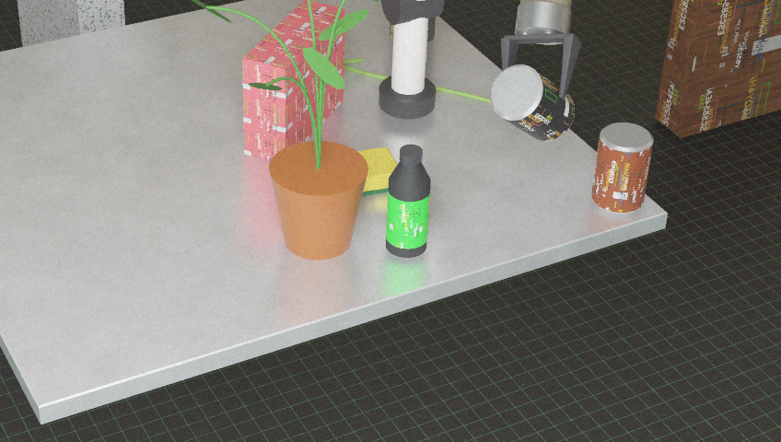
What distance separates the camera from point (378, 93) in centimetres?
236.2

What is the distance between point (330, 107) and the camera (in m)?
2.333

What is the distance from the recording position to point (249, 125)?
221.4 centimetres

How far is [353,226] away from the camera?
2.043 m

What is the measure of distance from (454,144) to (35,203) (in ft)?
2.016

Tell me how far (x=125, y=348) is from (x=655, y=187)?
7.443ft

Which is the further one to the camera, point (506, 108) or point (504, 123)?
point (504, 123)

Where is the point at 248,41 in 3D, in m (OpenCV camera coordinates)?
(-0.233, -0.293, 2.520)

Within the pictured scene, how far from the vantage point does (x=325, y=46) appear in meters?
2.252

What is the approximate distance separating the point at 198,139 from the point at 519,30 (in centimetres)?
54.1

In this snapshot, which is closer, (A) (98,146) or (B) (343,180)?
(B) (343,180)

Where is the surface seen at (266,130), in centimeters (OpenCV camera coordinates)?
(-17.7, -13.0, 220.6)

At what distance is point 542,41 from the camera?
6.631ft

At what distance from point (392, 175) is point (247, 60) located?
29.9cm

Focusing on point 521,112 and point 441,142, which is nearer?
point 521,112

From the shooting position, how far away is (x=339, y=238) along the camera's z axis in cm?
202.9

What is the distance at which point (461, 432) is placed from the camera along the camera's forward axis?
3150mm
